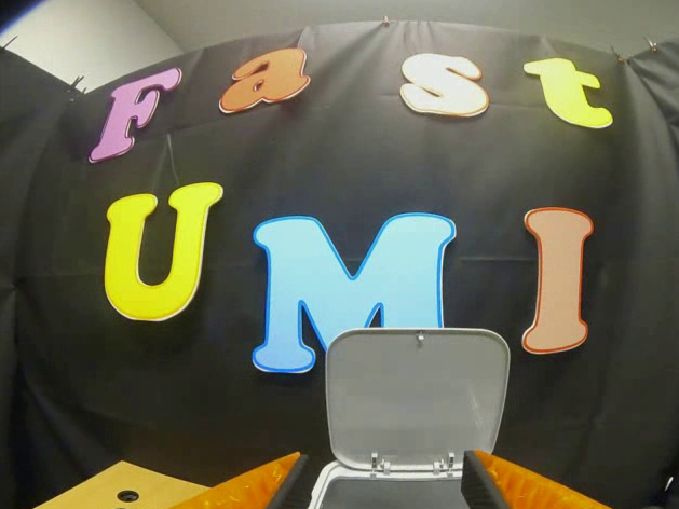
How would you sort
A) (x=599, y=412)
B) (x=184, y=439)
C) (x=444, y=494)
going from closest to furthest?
(x=444, y=494)
(x=599, y=412)
(x=184, y=439)

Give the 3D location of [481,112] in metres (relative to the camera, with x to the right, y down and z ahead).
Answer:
(0.272, -0.341, 0.604)

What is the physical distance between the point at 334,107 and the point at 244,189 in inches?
10.14

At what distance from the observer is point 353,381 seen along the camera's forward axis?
1.027 ft

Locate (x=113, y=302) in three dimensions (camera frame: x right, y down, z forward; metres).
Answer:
(-0.481, 0.088, 0.608)

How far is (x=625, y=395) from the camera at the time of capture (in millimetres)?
442

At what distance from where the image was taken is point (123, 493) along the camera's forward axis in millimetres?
459

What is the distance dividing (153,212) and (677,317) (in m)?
1.108

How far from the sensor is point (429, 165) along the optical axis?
0.585 meters

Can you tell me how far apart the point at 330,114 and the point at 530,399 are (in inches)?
28.37

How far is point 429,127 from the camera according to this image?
1.990 feet

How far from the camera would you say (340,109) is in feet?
2.109

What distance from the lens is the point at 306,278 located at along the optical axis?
558 mm

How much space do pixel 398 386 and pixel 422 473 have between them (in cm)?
12.8

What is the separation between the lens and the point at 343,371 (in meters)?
0.314

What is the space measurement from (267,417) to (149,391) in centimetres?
27.6

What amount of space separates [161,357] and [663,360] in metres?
1.022

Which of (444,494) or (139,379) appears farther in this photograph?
(139,379)

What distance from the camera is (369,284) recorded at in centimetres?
53.8

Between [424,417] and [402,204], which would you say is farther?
[402,204]

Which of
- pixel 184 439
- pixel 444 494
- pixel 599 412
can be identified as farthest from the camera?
pixel 184 439

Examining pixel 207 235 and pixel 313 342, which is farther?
pixel 207 235

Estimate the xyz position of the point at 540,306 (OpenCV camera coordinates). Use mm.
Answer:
(340, 91, 506)
